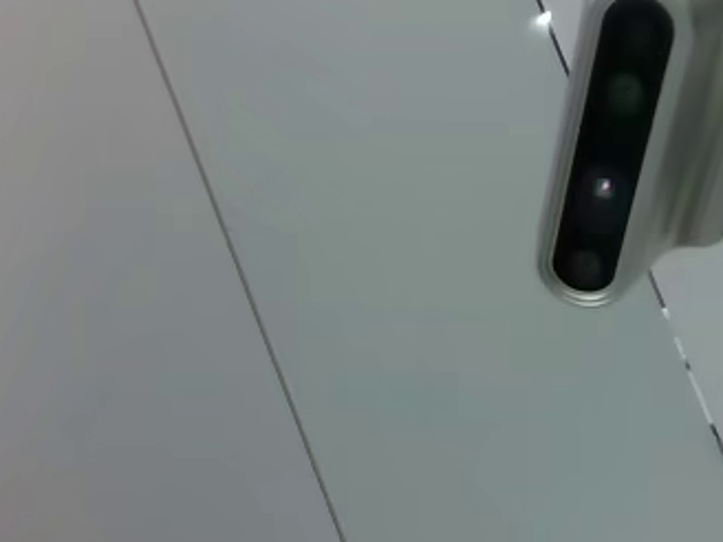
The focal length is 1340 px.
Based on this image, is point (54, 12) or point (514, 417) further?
point (514, 417)

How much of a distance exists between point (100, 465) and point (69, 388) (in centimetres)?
3.5

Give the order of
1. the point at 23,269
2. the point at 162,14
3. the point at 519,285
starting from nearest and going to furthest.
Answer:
the point at 23,269 < the point at 162,14 < the point at 519,285

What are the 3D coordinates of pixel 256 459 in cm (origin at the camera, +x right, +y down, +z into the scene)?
(-4.8, 8.7, 61.7)

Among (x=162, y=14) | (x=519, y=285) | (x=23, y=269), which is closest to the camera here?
(x=23, y=269)

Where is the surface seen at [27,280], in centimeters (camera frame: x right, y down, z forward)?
(-13.9, 0.4, 56.0)

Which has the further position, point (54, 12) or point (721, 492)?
point (721, 492)

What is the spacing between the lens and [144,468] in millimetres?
567

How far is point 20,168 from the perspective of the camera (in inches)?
22.85

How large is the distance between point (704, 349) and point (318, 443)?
15.46 inches

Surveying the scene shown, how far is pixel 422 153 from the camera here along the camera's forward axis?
810 mm

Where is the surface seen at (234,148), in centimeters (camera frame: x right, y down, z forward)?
(-6.4, -6.2, 68.6)

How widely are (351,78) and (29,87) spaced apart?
0.232 meters

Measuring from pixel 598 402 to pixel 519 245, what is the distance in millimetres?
112

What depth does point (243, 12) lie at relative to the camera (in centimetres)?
73.2

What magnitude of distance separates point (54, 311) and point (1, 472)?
7.8 centimetres

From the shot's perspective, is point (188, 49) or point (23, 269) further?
point (188, 49)

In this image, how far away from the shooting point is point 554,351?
2.748 ft

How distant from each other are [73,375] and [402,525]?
201mm

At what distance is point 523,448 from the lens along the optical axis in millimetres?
775

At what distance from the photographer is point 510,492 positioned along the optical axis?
2.462ft

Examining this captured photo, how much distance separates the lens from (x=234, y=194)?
0.674 meters

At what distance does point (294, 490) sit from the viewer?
0.627 m
